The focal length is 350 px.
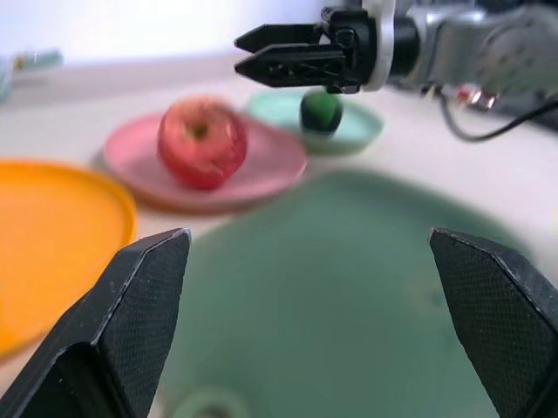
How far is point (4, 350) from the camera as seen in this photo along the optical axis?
0.17 metres

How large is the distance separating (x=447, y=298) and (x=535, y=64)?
10.12 inches

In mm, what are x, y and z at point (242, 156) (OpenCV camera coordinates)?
(-33, -49, 308)

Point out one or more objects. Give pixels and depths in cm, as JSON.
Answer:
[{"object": "mint green plate", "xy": [366, 130], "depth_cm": 49.1}, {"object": "dark green vegetable", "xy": [321, 111], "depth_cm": 43.4}]

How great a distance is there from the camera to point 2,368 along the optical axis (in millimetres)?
165

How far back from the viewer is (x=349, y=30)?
25.6 centimetres

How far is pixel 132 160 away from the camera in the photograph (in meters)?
0.34

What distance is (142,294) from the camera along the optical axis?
69mm

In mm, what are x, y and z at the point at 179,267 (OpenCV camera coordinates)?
(-27, 15, 92)

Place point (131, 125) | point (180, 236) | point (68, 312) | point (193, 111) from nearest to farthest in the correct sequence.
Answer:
point (68, 312)
point (180, 236)
point (193, 111)
point (131, 125)

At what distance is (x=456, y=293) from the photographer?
0.290ft

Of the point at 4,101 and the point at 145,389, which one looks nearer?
the point at 145,389

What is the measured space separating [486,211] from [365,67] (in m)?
0.20

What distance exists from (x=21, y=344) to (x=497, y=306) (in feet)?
0.69

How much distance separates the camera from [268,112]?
51.9cm

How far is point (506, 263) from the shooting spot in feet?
0.23

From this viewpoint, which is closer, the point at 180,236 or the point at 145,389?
the point at 145,389

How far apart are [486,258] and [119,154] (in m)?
0.35
